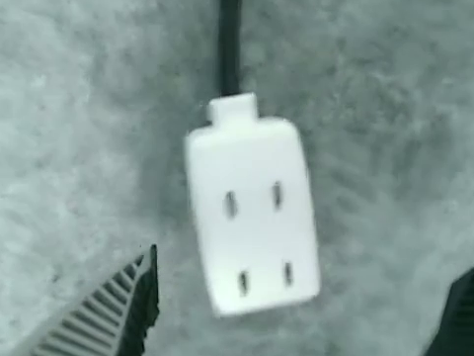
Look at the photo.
the white plug at [247, 169] width (real) (mm): 30
length estimate for the white plug at [247, 169] (mm): 56
depth at the white plug at [247, 169] (mm): 108
